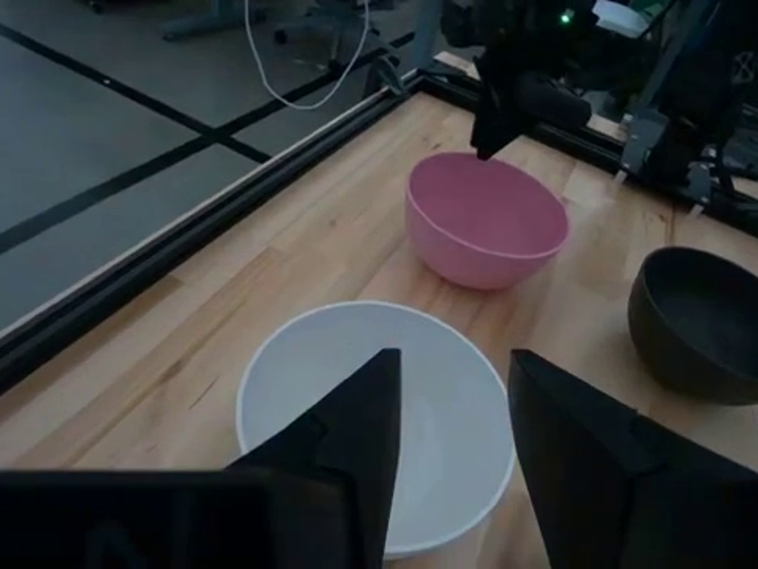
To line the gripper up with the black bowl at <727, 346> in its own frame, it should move 26.4 centimetres right and 14.7 centimetres down.
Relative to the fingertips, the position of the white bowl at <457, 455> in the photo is lower.
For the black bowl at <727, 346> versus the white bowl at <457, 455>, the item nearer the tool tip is the white bowl.
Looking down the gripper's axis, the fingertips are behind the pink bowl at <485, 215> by 41.1 centimetres.
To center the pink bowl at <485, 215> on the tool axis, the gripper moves 5.7 centimetres right and 5.0 centimetres down.
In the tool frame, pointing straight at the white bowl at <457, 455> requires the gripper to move down.
